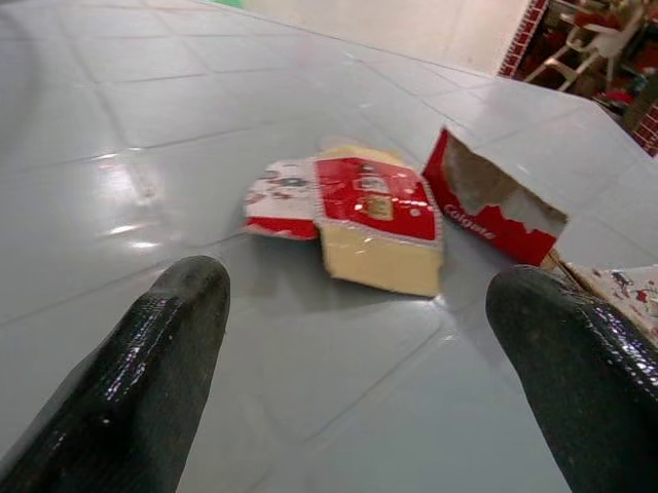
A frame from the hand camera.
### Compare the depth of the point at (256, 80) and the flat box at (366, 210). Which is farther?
point at (256, 80)

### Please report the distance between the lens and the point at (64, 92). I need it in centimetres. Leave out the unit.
30.8

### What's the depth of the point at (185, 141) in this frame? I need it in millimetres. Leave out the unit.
291

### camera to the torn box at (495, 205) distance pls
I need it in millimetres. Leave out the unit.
254

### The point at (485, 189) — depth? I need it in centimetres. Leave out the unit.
25.7

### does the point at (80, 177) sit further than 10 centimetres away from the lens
yes

